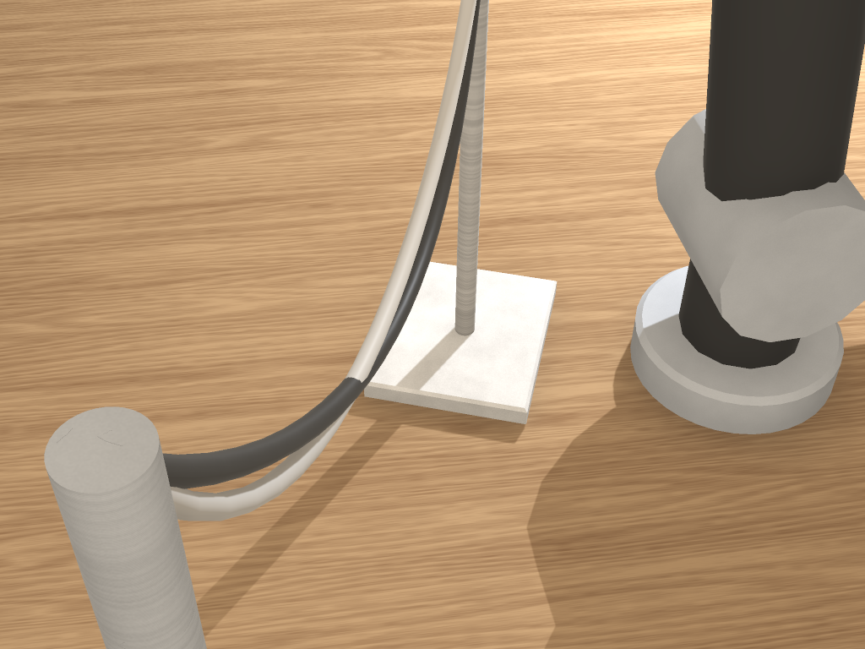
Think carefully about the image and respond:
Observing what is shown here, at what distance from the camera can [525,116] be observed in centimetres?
104.0

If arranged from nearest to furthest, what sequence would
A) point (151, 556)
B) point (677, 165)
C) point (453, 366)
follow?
point (151, 556)
point (677, 165)
point (453, 366)

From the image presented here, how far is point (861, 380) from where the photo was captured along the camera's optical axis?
820 mm

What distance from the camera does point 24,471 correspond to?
0.759 metres

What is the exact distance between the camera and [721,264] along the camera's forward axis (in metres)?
0.695

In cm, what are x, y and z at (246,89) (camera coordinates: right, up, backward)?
(-16.3, 20.5, -106.6)

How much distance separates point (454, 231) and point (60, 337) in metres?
0.298

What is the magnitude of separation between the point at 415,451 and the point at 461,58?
0.262 meters

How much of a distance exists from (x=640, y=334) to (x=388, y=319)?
1.003 feet

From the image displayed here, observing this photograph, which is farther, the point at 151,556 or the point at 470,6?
the point at 470,6

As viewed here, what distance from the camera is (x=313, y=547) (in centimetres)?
71.9

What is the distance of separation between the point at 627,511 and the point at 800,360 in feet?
0.509

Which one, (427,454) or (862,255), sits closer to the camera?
(862,255)

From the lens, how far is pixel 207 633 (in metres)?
0.677

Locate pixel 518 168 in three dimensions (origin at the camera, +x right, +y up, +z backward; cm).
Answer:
(6.9, 12.6, -98.7)

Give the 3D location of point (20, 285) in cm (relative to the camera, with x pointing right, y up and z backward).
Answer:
(-29.7, 2.8, -88.2)

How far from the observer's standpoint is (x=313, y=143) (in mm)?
1010

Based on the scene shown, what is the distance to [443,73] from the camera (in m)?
1.087

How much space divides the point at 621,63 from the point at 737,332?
0.417 m

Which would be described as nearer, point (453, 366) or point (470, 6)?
point (470, 6)

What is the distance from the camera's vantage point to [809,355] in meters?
0.787

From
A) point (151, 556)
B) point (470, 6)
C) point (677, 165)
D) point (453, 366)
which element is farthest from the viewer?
point (453, 366)

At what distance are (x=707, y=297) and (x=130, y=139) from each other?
51.0 centimetres
